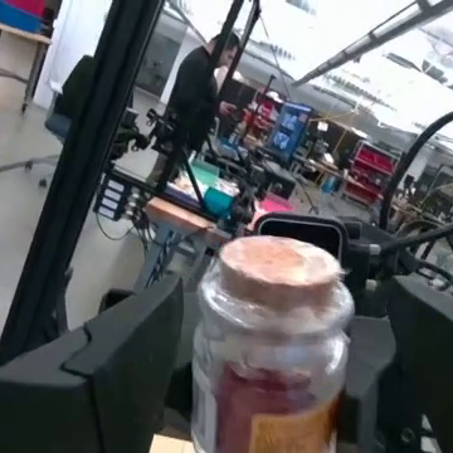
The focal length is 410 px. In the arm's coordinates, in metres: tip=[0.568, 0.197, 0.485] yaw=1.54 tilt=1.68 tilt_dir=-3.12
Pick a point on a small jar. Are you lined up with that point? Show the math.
Small jar: pixel (274, 300)
Going straight down, the gripper lands at: (291, 294)
Gap right in the image ≈ -0.008 m
Gap up in the image ≈ -0.016 m
Image right, in the arm's axes = (cos(yaw), sin(yaw)) = (cos(1.54), sin(1.54)) = (0.031, 1.000)
Image up, in the arm's axes = (-sin(yaw), cos(yaw)) = (-1.000, 0.031)
Move = gap right × image right + gap up × image up = -0.008 × (0.031, 1.000) + (-0.016) × (-1.000, 0.031) = (0.016, -0.008) m
Goal = tip + move = (0.568, 0.197) + (0.016, -0.008) = (0.584, 0.189) m
Distance to move = √(0.016² + (-0.008)²) = 0.018 m
Lined up (within 0.02 m)? 0.018 < 0.02, so yes
